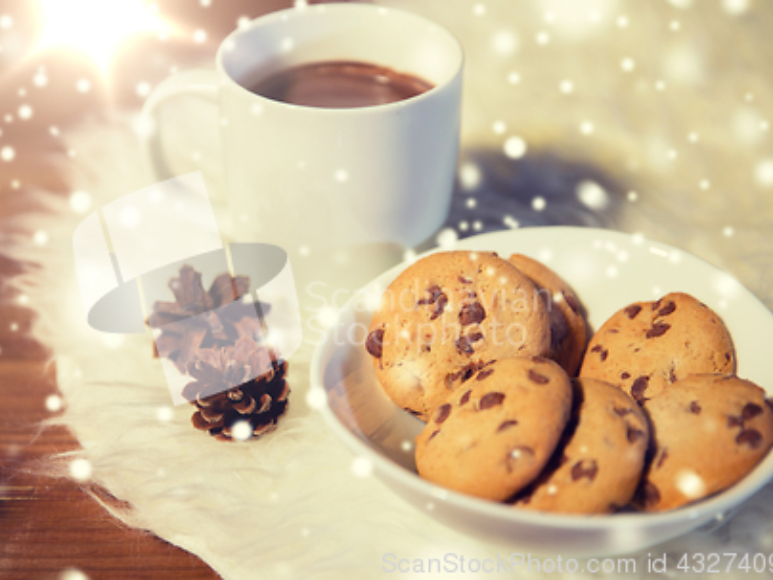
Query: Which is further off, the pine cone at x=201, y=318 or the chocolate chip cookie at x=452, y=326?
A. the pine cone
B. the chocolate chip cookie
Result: A
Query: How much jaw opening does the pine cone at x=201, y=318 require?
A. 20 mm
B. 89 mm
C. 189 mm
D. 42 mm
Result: D
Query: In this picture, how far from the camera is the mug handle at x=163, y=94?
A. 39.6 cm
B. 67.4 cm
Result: A
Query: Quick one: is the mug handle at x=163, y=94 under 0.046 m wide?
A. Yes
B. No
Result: A
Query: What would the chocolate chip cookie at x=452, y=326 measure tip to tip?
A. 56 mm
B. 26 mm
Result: A
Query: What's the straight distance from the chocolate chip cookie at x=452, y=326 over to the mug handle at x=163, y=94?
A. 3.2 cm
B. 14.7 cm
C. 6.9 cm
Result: B
